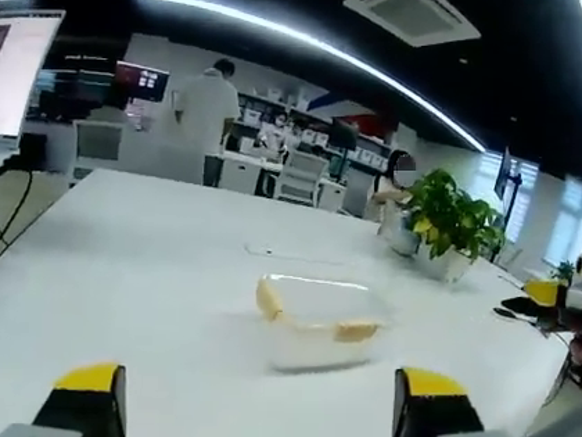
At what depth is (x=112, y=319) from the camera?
0.915ft

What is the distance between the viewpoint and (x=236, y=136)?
5383 mm

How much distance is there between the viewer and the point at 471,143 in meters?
5.500

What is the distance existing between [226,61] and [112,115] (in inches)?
45.24

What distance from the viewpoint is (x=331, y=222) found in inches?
46.51

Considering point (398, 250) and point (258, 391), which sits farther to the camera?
point (398, 250)

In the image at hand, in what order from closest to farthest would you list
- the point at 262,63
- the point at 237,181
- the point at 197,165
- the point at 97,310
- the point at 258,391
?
the point at 258,391 → the point at 97,310 → the point at 197,165 → the point at 237,181 → the point at 262,63

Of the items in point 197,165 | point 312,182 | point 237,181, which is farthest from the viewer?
point 312,182

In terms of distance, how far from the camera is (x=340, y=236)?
0.987 meters

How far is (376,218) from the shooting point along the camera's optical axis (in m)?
2.006

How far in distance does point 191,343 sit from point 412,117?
6857 mm

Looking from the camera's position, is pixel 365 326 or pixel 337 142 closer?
pixel 365 326

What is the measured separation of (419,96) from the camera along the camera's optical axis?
4322mm

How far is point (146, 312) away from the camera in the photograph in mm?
317

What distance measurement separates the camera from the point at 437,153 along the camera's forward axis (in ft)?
20.826

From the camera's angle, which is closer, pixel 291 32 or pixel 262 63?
pixel 291 32

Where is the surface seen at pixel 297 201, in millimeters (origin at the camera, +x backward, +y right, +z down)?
(-3274, 70, -185)

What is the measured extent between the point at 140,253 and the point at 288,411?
1.177 ft

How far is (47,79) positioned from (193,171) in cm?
436.2

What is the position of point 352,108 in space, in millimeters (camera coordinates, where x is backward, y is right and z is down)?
(-6238, 1432, -2481)

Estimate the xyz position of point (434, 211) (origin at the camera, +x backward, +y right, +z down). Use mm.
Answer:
(-814, 437, -26)

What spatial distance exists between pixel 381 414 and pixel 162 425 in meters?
0.232

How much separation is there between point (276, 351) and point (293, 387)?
0.190 feet
